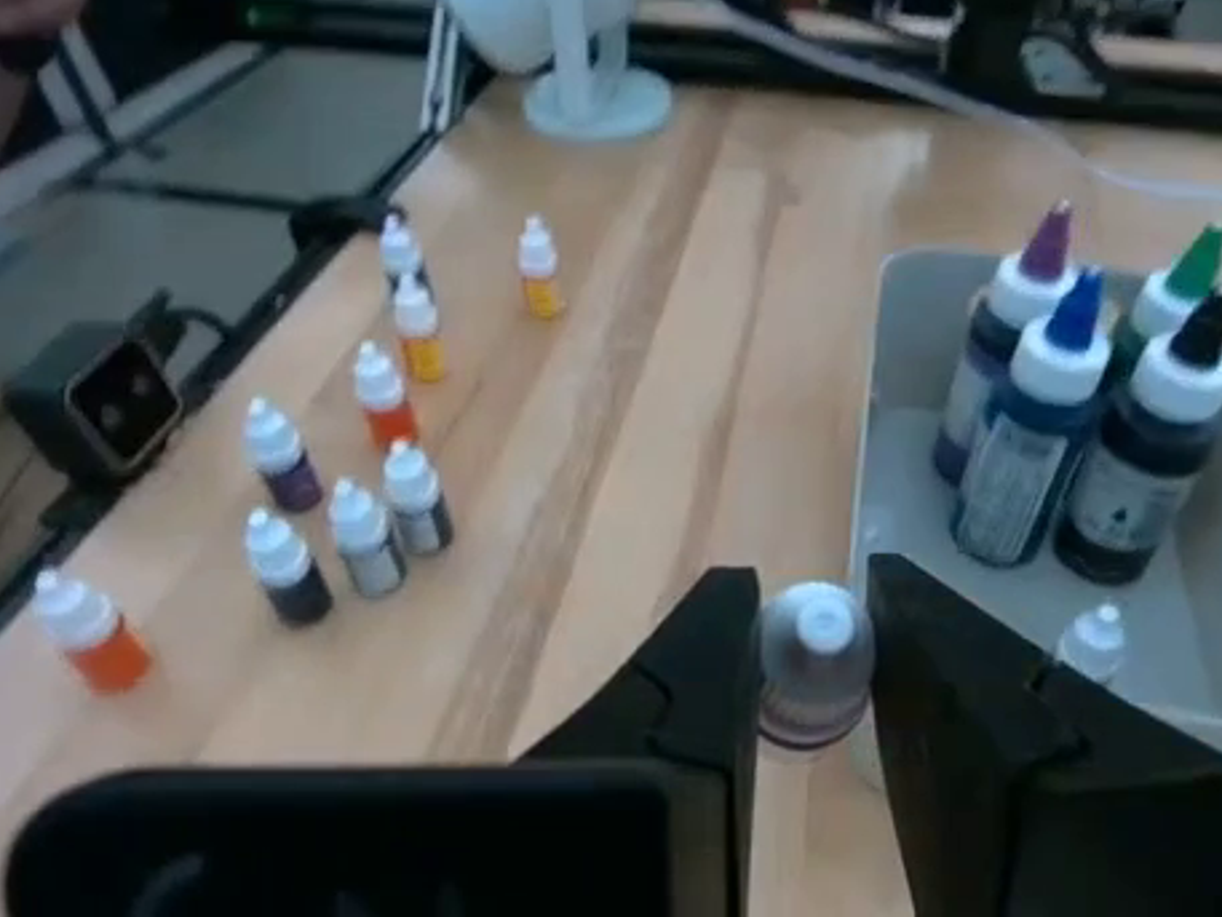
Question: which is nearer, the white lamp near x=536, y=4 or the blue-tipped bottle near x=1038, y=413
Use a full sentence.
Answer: Looking at the white lamp near x=536, y=4 and the blue-tipped bottle near x=1038, y=413, the camera sits closer to the blue-tipped bottle.

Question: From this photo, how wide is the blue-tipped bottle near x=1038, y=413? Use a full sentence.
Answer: The real width of the blue-tipped bottle near x=1038, y=413 is roughly 33 mm.

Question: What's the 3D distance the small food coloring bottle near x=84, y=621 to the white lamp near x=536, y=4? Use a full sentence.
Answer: The small food coloring bottle near x=84, y=621 and the white lamp near x=536, y=4 sit about 411 mm from each other.

